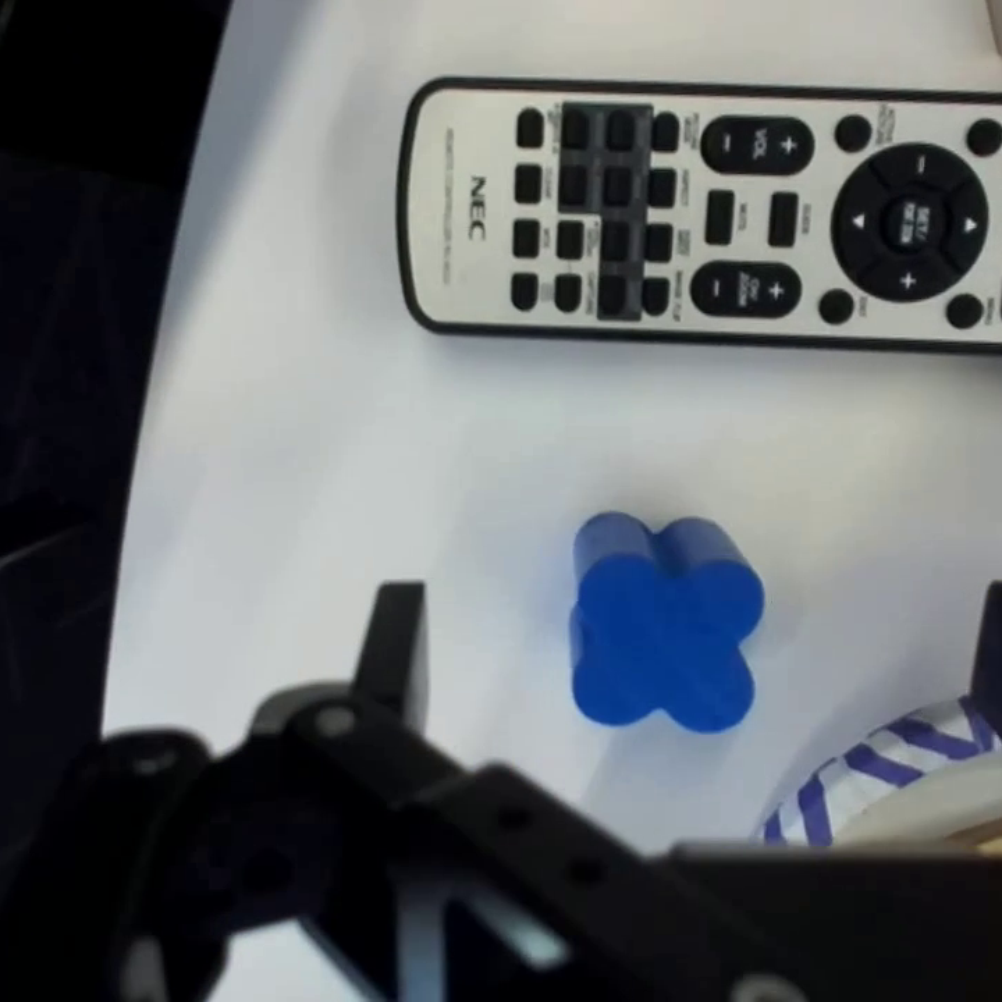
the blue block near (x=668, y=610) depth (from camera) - 7.8 inches
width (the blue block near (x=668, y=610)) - 1.4 inches
